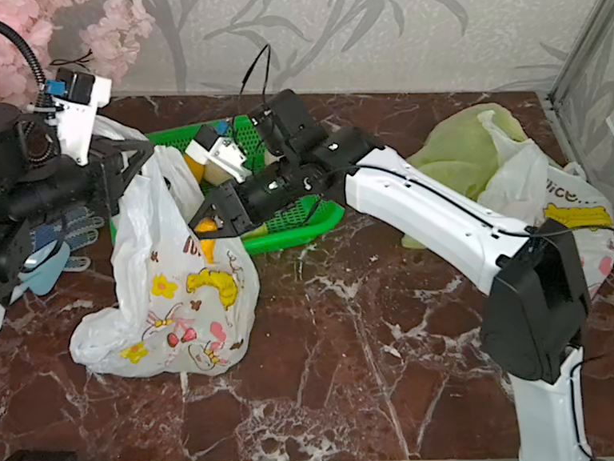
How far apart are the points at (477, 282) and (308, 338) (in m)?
0.422
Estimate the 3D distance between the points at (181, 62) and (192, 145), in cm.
48.6
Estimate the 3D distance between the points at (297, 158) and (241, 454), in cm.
42.9
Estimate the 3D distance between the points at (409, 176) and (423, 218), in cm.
5.3
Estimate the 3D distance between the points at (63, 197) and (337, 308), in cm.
52.4
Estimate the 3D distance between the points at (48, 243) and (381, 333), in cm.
56.2
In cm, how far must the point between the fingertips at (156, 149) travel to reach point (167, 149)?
7.2
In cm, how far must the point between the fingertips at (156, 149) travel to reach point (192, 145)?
9.4
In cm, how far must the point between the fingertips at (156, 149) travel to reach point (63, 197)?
13.4
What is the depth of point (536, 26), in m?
1.155
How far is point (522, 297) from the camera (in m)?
0.489
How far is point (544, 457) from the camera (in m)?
0.622
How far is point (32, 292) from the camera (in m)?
0.951
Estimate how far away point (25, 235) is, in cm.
51.6
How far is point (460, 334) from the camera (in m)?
0.907
